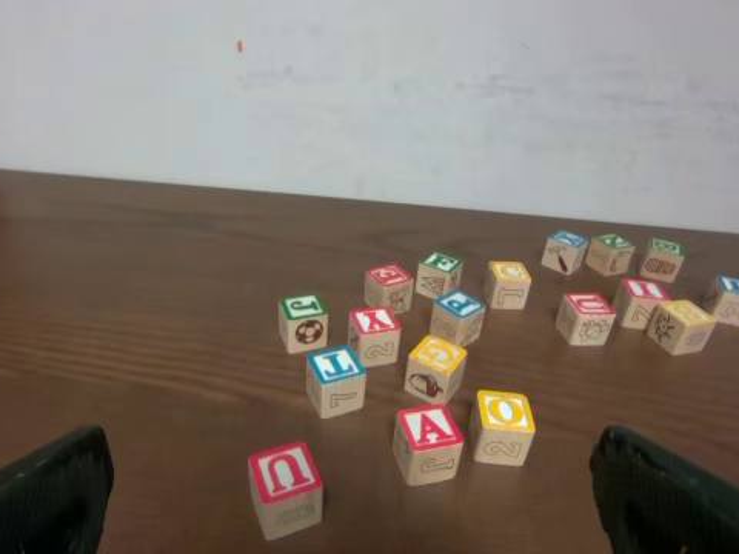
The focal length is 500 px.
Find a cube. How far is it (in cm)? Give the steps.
Position in the image: (501, 428)
Opposite edges: (498, 464), (506, 392)
Span in the image = √((506 − 498)² + (464 − 392)²) = 72 px
Real span ≈ 4.2 cm
Depth = focal length × real span ÷ span in the image = 500 × 4.2 ÷ 72 = 29.2 cm
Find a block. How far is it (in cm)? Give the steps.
Position in the image: (428, 440)
Opposite edges: (421, 406), (434, 482)
Span in the image = √((434 − 421)² + (482 − 406)²) = 77 px
Real span ≈ 4.2 cm
Depth = focal length × real span ÷ span in the image = 500 × 4.2 ÷ 77 = 27.3 cm
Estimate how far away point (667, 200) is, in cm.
58.2
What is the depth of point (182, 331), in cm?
38.4
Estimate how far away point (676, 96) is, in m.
0.52
